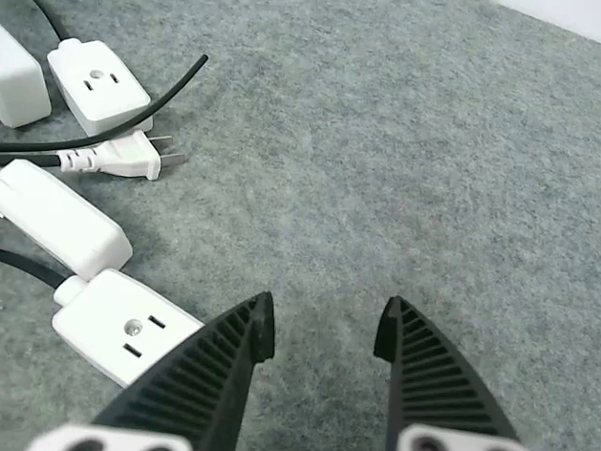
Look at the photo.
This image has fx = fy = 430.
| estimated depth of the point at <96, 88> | 20 centimeters |
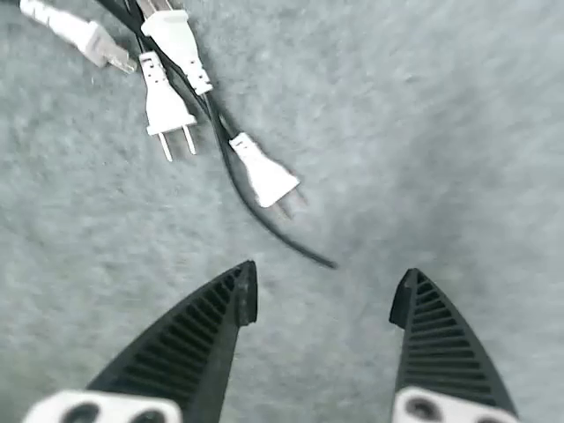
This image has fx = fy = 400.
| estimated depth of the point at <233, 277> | 12 centimeters |
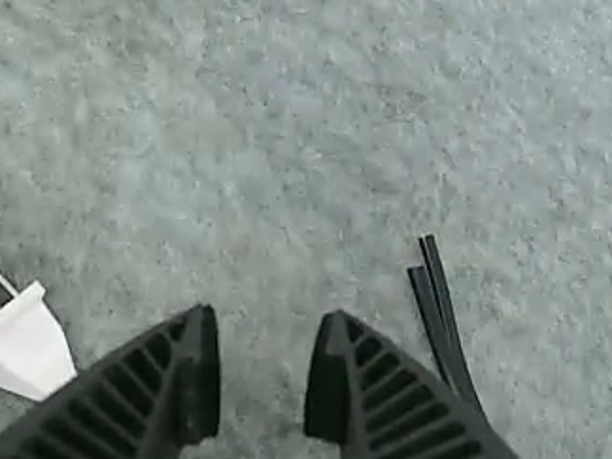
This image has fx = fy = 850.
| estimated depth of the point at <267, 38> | 29 centimeters |
